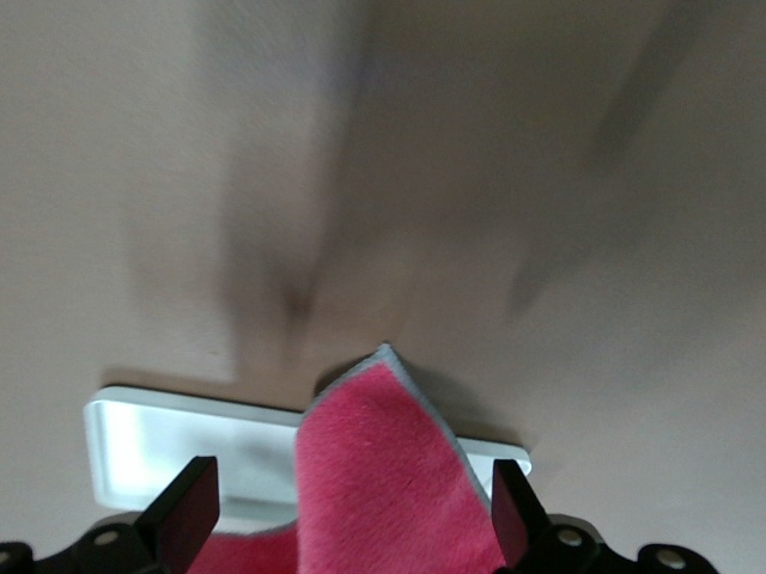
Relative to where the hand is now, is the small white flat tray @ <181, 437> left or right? left
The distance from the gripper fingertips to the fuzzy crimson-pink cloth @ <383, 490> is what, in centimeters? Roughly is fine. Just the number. 4
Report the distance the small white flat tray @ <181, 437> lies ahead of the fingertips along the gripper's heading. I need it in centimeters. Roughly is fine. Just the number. 9
